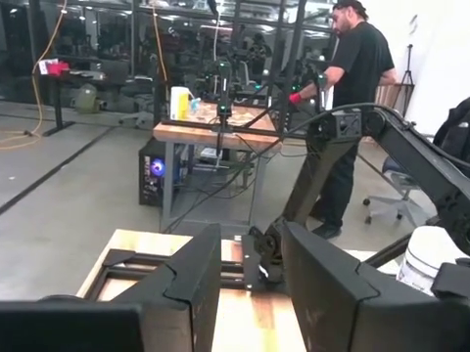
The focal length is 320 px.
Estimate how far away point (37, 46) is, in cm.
430.8
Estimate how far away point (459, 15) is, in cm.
373.5
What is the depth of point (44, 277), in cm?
185.7
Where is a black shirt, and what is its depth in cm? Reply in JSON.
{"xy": [362, 54], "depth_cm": 197.4}
